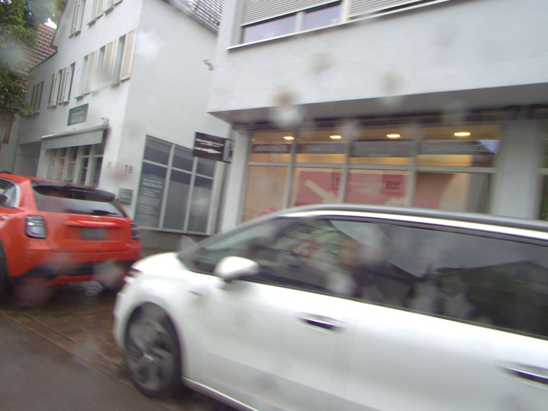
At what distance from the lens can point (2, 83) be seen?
39.2ft

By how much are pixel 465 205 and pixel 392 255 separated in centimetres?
463

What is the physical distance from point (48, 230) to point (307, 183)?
498 centimetres

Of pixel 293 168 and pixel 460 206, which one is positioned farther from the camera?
pixel 293 168

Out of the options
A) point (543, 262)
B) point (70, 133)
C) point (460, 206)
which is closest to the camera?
point (543, 262)

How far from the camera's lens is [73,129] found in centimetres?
1209

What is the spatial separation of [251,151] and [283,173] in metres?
0.95

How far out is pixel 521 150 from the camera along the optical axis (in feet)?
15.1

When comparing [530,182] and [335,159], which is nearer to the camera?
[530,182]

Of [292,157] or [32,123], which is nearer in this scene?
[292,157]

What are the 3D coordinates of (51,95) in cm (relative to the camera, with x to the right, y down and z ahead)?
(-915, -436, 1417)

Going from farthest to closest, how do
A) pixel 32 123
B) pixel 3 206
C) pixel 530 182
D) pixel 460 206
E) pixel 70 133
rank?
1. pixel 32 123
2. pixel 70 133
3. pixel 460 206
4. pixel 530 182
5. pixel 3 206

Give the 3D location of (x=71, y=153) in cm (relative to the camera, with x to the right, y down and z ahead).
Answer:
(-729, -179, 1231)

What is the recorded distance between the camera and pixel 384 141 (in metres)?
5.80

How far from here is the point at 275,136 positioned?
25.3ft

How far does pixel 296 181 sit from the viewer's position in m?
7.69

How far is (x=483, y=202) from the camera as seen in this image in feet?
25.3

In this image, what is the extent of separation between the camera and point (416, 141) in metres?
5.37

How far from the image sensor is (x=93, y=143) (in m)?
10.2

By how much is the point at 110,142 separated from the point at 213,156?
13.7 feet

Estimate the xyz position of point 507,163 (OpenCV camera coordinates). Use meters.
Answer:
(3.25, -0.56, 4.68)

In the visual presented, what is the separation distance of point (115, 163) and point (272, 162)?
4.64m

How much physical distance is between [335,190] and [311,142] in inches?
49.4
